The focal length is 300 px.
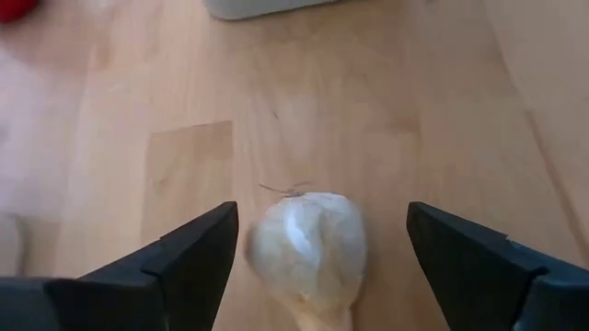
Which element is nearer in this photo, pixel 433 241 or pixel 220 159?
pixel 433 241

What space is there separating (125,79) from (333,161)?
0.434 ft

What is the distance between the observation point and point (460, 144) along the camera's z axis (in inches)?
5.17

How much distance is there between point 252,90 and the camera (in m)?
0.16

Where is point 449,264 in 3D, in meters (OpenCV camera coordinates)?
(0.042, 0.027, 0.082)

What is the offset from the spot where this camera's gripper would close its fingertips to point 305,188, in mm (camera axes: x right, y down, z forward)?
(-6, -10, 27)

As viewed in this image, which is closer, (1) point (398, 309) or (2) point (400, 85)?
(1) point (398, 309)

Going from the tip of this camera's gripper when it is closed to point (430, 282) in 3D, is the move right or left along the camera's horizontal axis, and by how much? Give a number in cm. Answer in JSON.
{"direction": "right", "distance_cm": 3.2}

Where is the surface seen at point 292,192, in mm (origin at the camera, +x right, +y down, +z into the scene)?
(-2, 11, 137)

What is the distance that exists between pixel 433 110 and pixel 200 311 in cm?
12.6

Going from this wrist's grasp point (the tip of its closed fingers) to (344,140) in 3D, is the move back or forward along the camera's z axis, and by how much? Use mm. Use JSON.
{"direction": "forward", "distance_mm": 31}

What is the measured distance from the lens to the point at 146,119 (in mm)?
163

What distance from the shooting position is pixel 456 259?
0.08 meters

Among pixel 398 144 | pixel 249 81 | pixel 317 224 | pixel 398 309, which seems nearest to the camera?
pixel 317 224

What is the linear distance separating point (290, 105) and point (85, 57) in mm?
139

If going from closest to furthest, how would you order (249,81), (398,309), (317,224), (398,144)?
(317,224) < (398,309) < (398,144) < (249,81)

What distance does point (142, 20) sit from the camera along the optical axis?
0.19m

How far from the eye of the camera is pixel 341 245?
91 millimetres

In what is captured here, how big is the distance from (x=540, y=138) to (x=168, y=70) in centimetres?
18.9

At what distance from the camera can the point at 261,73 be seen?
16.0 cm

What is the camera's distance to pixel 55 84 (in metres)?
0.18

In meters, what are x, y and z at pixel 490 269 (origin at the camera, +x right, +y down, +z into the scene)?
(0.044, 0.023, 0.067)

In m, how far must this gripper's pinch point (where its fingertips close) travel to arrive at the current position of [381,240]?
0.03

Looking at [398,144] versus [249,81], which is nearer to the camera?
[398,144]

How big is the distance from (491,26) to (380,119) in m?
0.08

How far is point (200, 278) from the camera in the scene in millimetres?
76

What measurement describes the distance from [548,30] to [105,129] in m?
0.23
